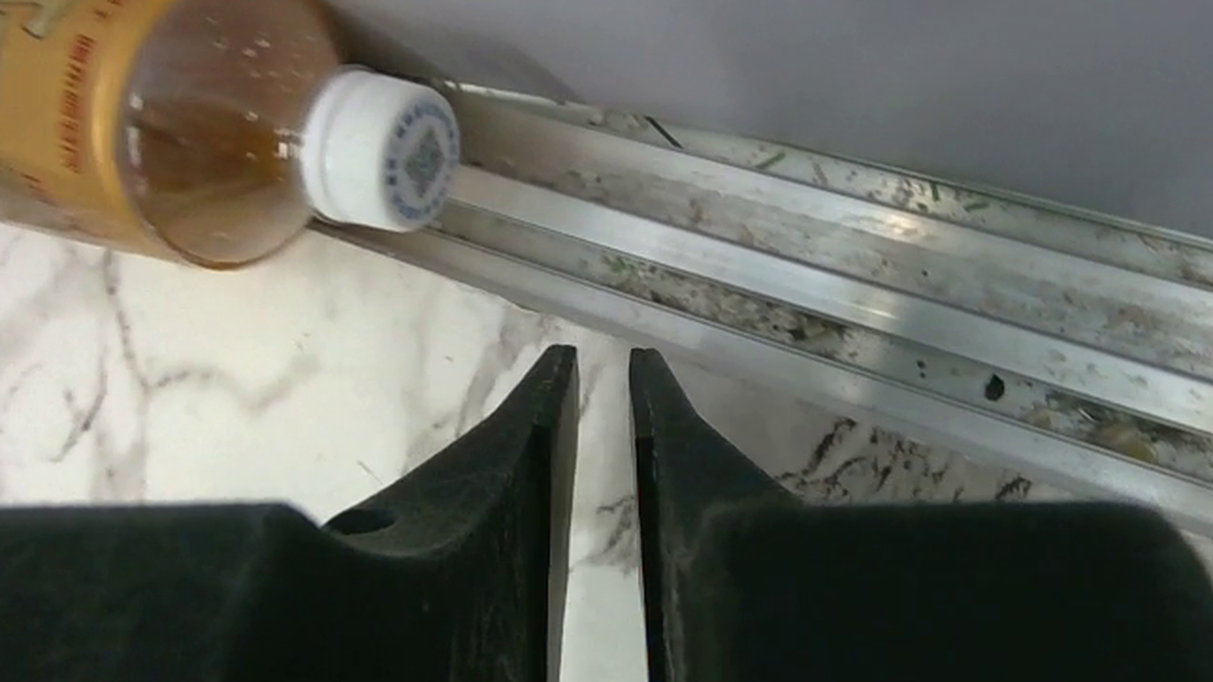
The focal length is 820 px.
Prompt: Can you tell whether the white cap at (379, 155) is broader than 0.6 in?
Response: Yes.

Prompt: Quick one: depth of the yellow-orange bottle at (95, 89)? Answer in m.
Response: Approximately 0.145 m.

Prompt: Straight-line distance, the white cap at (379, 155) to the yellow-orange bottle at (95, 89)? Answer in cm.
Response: Approximately 5.1 cm.

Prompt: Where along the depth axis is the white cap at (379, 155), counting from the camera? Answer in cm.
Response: Approximately 14.8 cm.

